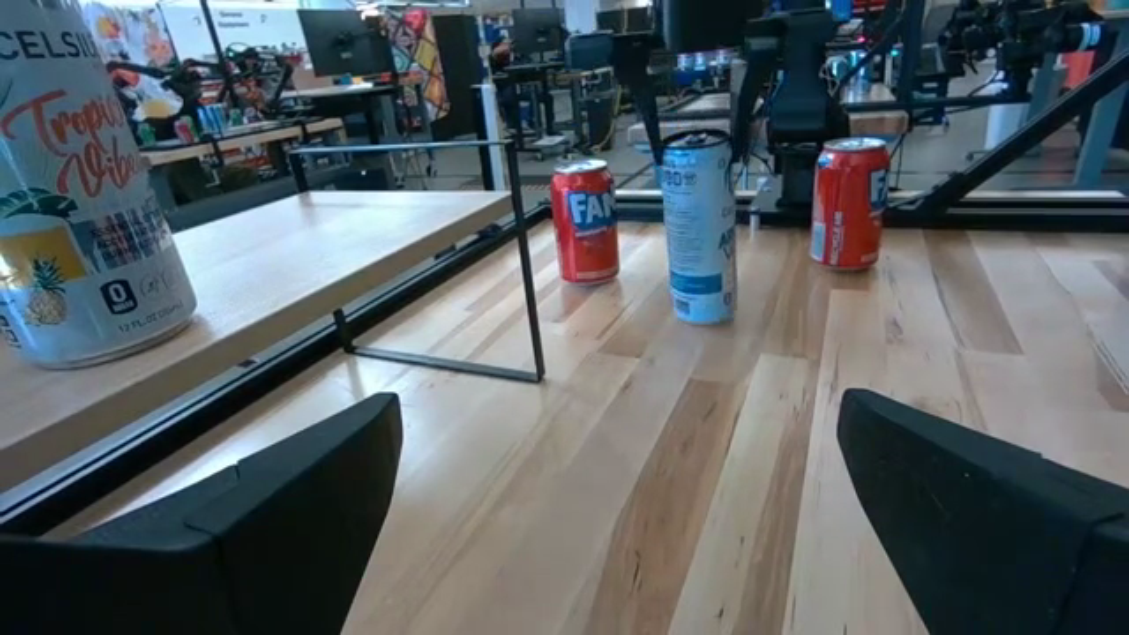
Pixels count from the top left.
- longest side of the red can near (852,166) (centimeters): 12.5
